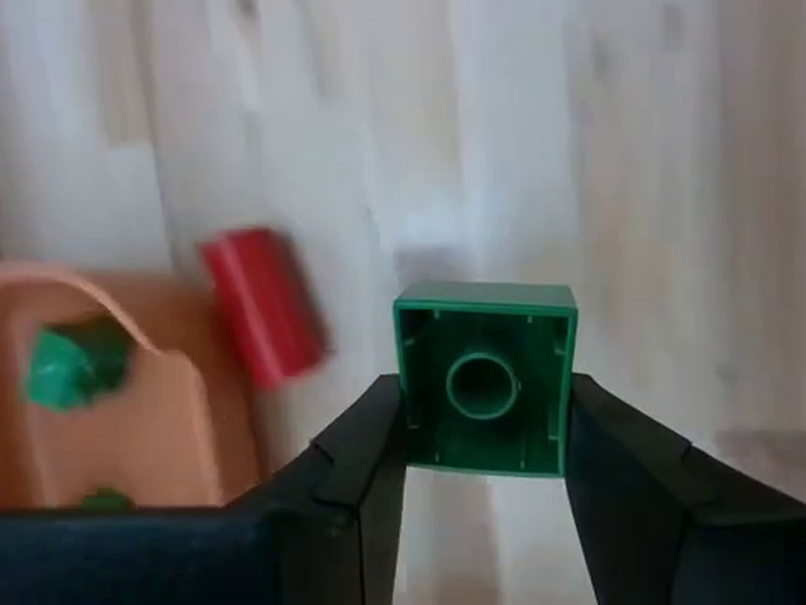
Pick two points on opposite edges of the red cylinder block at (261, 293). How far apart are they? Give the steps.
True span: about 6.0 cm
Endpoints: (237, 229), (293, 376)
Apparent span = sqrt((293 - 237)^2 + (376 - 229)^2) = 157 px
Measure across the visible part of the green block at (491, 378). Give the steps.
True span: about 3.0 cm
Endpoints: (400, 374), (570, 382)
Apparent span = sqrt((570 - 400)^2 + (382 - 374)^2) = 170 px
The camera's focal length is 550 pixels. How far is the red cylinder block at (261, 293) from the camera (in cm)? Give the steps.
Distance = focal length * true span / apparent span = 550 * 6.0 / 157 = 21.0 cm
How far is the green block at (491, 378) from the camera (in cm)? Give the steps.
Distance = focal length * true span / apparent span = 550 * 3.0 / 170 = 9.7 cm
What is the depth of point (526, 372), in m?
0.098
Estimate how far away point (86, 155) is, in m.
0.236
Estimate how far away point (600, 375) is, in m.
0.218
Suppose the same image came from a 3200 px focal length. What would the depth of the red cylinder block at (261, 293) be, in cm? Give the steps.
Distance = focal length * true span / apparent span = 3200 * 6.0 / 157 = 122.3 cm
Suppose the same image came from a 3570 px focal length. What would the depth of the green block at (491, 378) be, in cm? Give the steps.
Distance = focal length * true span / apparent span = 3570 * 3.0 / 170 = 63.0 cm
